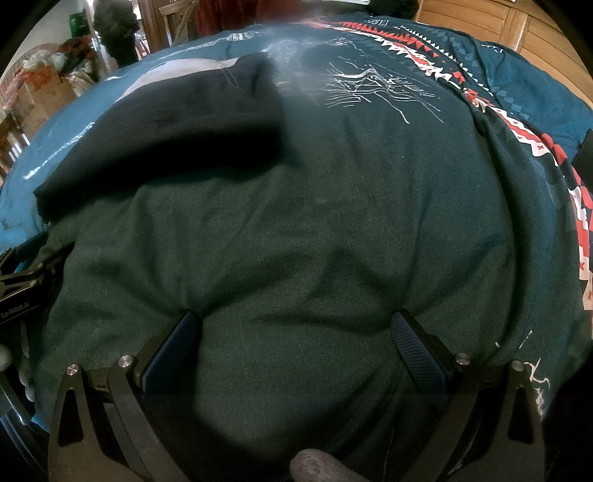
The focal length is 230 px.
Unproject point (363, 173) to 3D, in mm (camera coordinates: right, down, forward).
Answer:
(38, -39, 112)

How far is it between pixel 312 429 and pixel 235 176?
4.97 inches

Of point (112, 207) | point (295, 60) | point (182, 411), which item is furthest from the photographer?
point (295, 60)

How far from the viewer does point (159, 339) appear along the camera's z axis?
2.81 inches

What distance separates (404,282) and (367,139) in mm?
88

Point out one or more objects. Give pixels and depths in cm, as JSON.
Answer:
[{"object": "dark green garment", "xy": [297, 230], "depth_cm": 9.9}]

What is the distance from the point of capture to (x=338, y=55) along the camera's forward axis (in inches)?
8.08

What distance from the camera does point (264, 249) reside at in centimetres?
9.6

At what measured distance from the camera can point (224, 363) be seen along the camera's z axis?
79 millimetres

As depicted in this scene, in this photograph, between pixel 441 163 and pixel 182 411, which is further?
pixel 441 163

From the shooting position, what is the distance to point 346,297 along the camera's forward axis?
8.7cm

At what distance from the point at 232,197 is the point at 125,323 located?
8.6 cm

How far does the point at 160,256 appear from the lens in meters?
0.100

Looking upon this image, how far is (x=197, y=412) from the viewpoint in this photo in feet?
0.223

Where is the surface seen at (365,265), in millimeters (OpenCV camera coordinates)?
(31, 8, 91)

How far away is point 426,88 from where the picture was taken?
15.9cm

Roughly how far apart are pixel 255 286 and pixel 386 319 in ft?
0.187

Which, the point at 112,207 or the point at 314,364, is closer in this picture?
the point at 314,364
